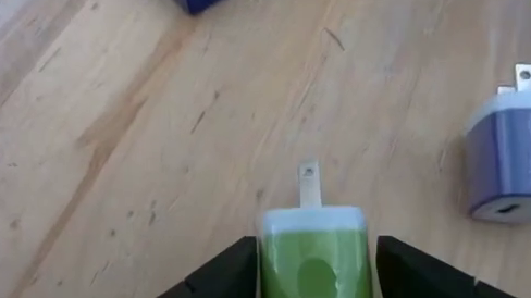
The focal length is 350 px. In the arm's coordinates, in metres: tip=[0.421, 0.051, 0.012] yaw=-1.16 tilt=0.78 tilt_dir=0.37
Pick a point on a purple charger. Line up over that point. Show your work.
Purple charger: pixel (530, 156)
Spot straight below the gripper: (316, 250)
Offset right in the image ≈ 0.058 m
Offset up in the image ≈ 0.021 m
Image right, in the arm's axes = (cos(yaw), sin(yaw)) = (cos(-1.16), sin(-1.16)) = (0.399, -0.917)
Image up, in the arm's axes = (-sin(yaw), cos(yaw)) = (0.917, 0.399)
Move = offset right · image right + offset up · image up = 0.058 · (0.399, -0.917) + 0.021 · (0.917, 0.399) = (0.042, -0.045) m
Target = tip + move = (0.421, 0.051) + (0.042, -0.045) = (0.463, 0.006) m
Distance to move = √(0.042² + (-0.045)²) = 0.062 m
Lined up before the move (within 0.02 m)? 0.062 ≥ 0.02, so no
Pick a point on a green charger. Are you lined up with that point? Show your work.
Green charger: pixel (316, 285)
Spot straight below the gripper: (316, 250)
Offset right in the image ≈ -0.003 m
Offset up in the image ≈ -0.014 m
Image right, in the arm's axes = (cos(yaw), sin(yaw)) = (cos(-1.16), sin(-1.16)) = (0.399, -0.917)
Image up, in the arm's axes = (-sin(yaw), cos(yaw)) = (0.917, 0.399)
Move = offset right · image right + offset up · image up = -0.003 · (0.399, -0.917) + (-0.014) · (0.917, 0.399) = (-0.014, -0.003) m
Target = tip + move = (0.421, 0.051) + (-0.014, -0.003) = (0.407, 0.048) m
Distance to move = √((-0.014)² + (-0.003)²) = 0.014 m
Lined up (within 0.02 m)? 0.014 < 0.02, so yes
